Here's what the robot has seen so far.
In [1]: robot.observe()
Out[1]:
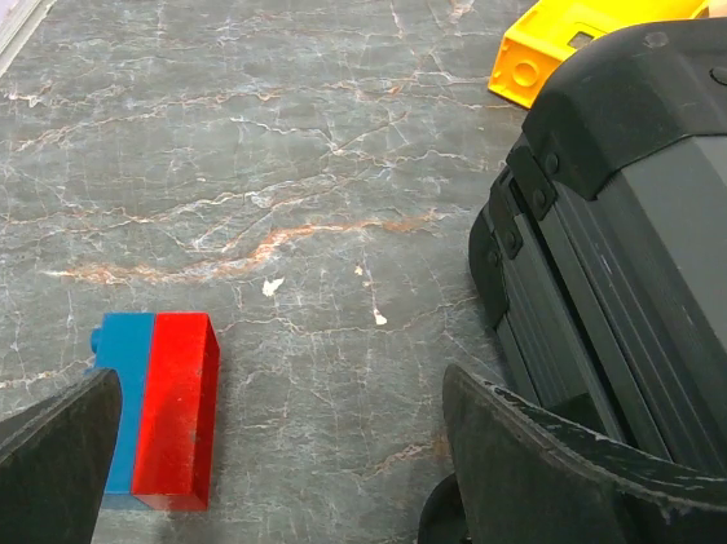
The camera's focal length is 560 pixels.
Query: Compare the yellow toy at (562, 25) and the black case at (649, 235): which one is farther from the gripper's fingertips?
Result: The yellow toy
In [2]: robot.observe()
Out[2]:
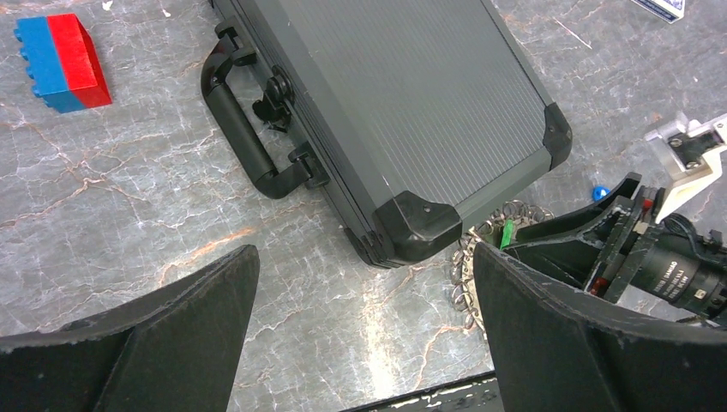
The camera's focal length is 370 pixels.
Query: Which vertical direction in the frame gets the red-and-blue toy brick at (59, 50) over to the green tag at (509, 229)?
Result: Down
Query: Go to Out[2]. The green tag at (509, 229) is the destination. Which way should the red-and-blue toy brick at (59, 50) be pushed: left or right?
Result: Right
